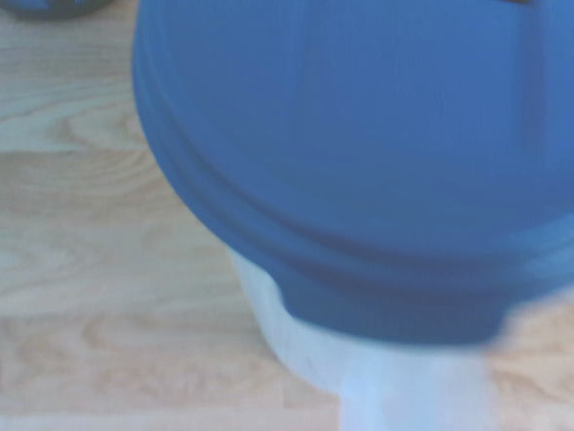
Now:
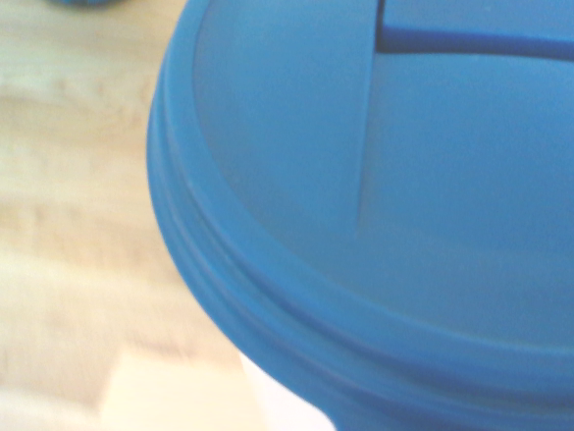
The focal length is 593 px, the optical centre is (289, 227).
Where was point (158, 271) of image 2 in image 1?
[308, 401]
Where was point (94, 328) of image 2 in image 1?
out of view
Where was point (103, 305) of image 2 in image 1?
out of view
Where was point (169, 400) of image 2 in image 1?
out of view
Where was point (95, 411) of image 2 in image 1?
out of view
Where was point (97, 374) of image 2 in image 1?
out of view
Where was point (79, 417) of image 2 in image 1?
out of view
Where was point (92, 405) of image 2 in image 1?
out of view
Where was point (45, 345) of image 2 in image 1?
out of view
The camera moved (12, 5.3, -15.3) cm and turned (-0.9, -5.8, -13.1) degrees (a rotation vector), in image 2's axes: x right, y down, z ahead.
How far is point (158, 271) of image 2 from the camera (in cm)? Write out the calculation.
Match in image 1: (308, 401)
Lens distortion: small
With the camera's turn undone = (308, 401) rotated by (0.9, 5.8, 13.1) degrees = (329, 398)
Parallax in x = 329 - 158 = 171 px
Pixels from centre = 329 - 289 = 40 px
Depth = (focal length * move right - pixels from centre * move ahead) / parallax = (593 * 12 - 40 * (-15.3)) / 171 = (7116 - (-612)) / 171 = 7728 / 171 = 45.2 cm
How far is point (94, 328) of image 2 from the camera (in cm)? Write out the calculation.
Match in image 1: out of view, so can't triangulate
Estimated depth: about 43.6 cm
